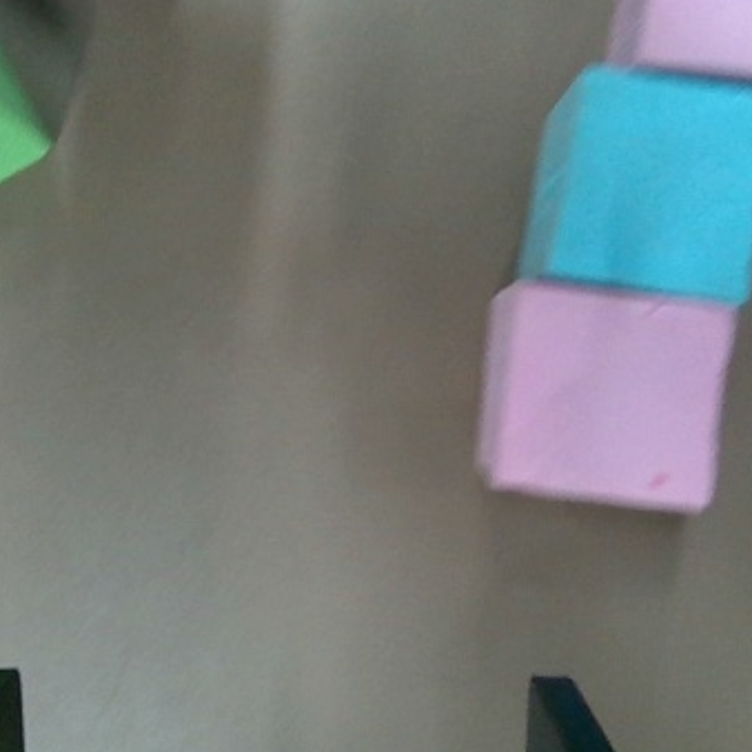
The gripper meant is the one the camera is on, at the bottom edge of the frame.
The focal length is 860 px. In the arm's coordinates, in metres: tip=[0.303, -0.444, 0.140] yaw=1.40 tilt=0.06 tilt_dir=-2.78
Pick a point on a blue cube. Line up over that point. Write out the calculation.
Blue cube: pixel (657, 165)
Where the gripper would land: (314, 550)
Offset right in the picture ≈ 0.105 m
Offset up in the picture ≈ 0.123 m
Picture right, in the arm's axes = (cos(yaw), sin(yaw)) = (cos(1.40), sin(1.40)) = (0.170, 0.985)
Picture up, in the arm's axes = (-sin(yaw), cos(yaw)) = (-0.985, 0.170)
Move = offset right · picture right + offset up · picture up = 0.105 · (0.170, 0.985) + 0.123 · (-0.985, 0.170) = (-0.103, 0.124) m
Target = tip + move = (0.303, -0.444) + (-0.103, 0.124) = (0.200, -0.320) m
Distance to move = √((-0.103)² + 0.124²) = 0.161 m
Lined up already (within 0.02 m)? 0.161 ≥ 0.02, so no
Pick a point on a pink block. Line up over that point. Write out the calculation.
Pink block: pixel (602, 398)
Where the gripper would land: (314, 550)
Offset right in the picture ≈ 0.088 m
Offset up in the picture ≈ 0.056 m
Picture right, in the arm's axes = (cos(yaw), sin(yaw)) = (cos(1.40), sin(1.40)) = (0.170, 0.985)
Picture up, in the arm's axes = (-sin(yaw), cos(yaw)) = (-0.985, 0.170)
Move = offset right · picture right + offset up · picture up = 0.088 · (0.170, 0.985) + 0.056 · (-0.985, 0.170) = (-0.040, 0.096) m
Target = tip + move = (0.303, -0.444) + (-0.040, 0.096) = (0.263, -0.348) m
Distance to move = √((-0.040)² + 0.096²) = 0.104 m
Lined up already (within 0.02 m)? 0.104 ≥ 0.02, so no
